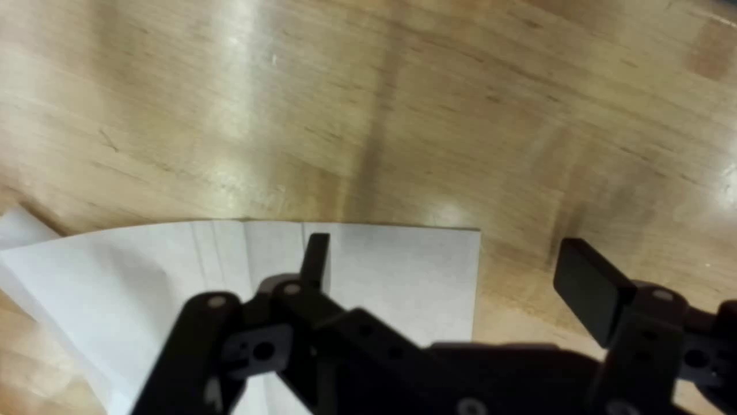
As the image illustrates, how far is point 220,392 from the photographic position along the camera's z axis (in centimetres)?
9.0

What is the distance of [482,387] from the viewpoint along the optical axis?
75 mm

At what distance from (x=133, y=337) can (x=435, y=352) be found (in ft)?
0.53

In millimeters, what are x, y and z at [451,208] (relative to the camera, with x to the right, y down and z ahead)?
(32, 0, 165)

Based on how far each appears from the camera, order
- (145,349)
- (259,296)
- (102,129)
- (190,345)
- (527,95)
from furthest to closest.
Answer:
(145,349) > (102,129) > (527,95) > (259,296) > (190,345)

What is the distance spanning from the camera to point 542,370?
0.293ft

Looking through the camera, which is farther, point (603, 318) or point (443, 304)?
point (443, 304)

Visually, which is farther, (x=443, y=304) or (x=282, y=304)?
(x=443, y=304)

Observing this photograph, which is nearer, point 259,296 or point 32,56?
point 259,296

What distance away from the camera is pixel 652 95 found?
0.466 ft

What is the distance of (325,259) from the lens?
136 mm

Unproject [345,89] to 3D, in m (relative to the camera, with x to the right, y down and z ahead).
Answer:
(-0.009, -0.043, 0.153)

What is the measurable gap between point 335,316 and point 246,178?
3.59 inches

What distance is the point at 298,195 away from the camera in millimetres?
170

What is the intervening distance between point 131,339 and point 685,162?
23.7cm

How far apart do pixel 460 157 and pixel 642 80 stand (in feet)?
0.21

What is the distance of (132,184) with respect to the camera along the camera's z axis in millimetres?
177

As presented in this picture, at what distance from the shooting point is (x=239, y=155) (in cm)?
16.7

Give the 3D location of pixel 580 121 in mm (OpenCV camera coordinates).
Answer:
(74, -30, 148)

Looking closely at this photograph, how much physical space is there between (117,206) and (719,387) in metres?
0.22

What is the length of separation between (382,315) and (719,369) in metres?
0.12

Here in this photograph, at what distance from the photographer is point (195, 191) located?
0.574 feet

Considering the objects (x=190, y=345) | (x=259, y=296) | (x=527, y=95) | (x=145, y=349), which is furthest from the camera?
(x=145, y=349)
